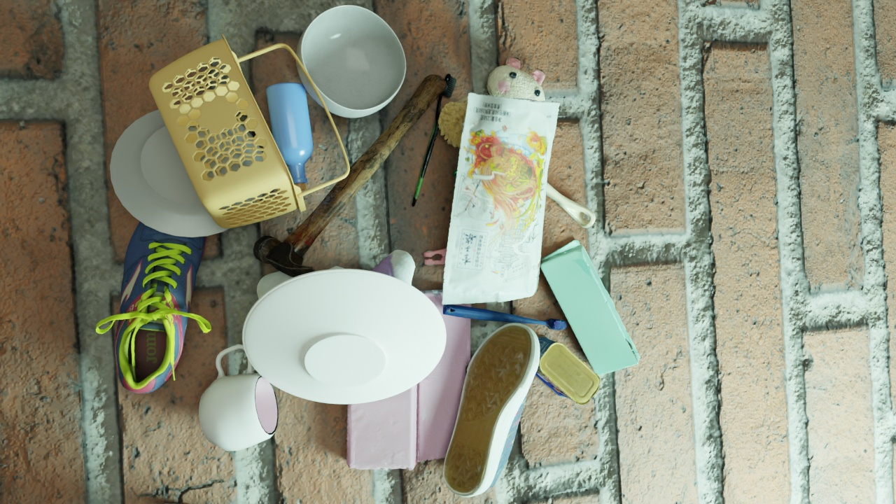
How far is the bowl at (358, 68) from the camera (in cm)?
80.8
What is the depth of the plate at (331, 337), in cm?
72.4
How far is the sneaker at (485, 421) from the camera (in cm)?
86.3
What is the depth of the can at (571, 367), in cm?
89.0
